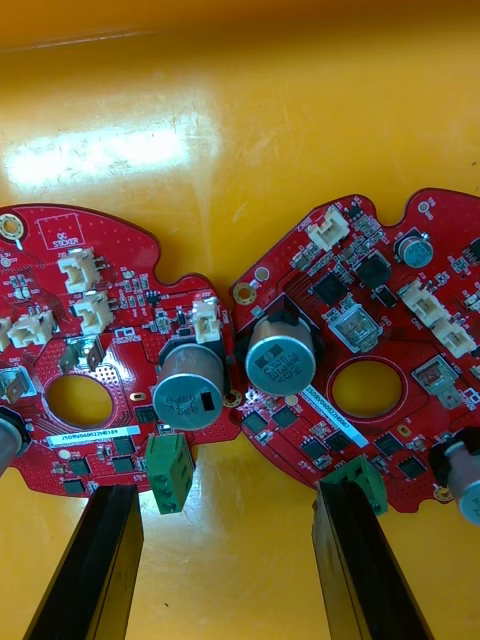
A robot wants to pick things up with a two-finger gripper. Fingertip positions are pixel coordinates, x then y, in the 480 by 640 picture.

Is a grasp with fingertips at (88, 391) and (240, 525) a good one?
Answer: Yes

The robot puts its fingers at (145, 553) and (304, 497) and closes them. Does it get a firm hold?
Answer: No

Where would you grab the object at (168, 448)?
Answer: [[118, 468], [225, 460]]

